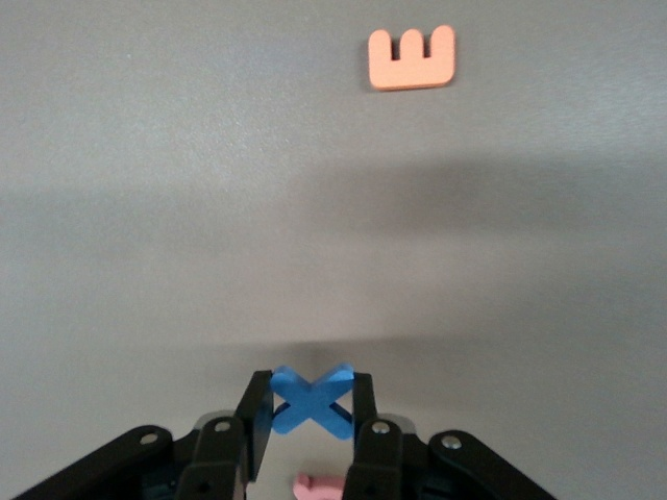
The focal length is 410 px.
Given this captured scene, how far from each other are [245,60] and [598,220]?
15.9 centimetres

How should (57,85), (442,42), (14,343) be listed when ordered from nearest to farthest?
(442,42), (57,85), (14,343)

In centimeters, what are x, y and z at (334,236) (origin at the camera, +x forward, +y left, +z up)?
(17.6, 0.1, 0.8)

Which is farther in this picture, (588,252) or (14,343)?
(14,343)

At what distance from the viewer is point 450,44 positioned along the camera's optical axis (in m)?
0.15

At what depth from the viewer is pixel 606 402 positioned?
18.3cm

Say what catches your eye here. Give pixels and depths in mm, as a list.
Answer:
- blue X-shaped letter [312, 398]: 152 mm
- orange letter [412, 59]: 152 mm

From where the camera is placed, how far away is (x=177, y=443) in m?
0.12

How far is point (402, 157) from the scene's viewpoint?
167 mm

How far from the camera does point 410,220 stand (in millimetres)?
172

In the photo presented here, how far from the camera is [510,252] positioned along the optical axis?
0.17 m

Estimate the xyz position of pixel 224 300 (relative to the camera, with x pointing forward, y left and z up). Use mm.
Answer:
(187, 52, -21)

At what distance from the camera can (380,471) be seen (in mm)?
91

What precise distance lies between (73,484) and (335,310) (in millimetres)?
113

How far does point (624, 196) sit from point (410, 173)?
8.8cm

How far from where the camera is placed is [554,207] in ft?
0.55

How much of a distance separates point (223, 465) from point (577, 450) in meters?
0.18

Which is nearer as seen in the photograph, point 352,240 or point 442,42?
point 442,42
